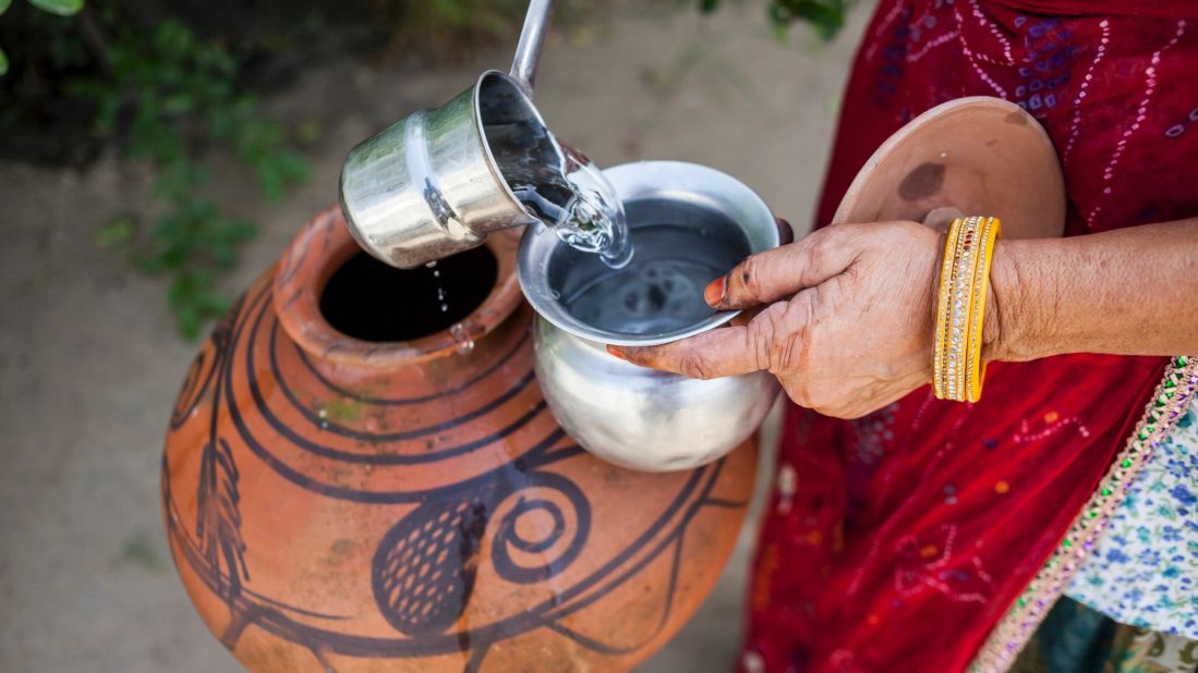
In reality, the metal pot rim is 3.9 inches wide.
The metal pot rim has a depth from the camera of 23.0 inches.
Judging from the image, the yellow bangle located at (964, 308) is about 2.6 inches long.
Relative to the camera, the yellow bangle located at (964, 308) sits at a depth of 19.5 inches.
